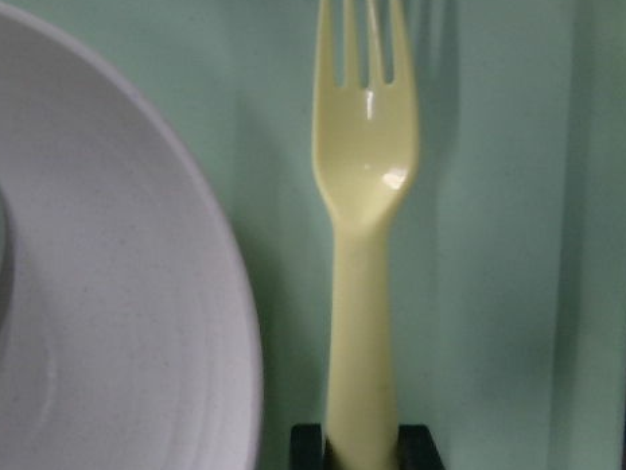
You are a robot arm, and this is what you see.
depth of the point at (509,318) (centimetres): 17.2
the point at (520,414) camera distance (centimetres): 17.1
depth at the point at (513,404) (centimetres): 17.1
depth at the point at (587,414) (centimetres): 16.8
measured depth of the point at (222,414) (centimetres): 16.4
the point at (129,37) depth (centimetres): 17.9
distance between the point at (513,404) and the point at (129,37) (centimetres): 14.9
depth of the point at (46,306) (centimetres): 17.8
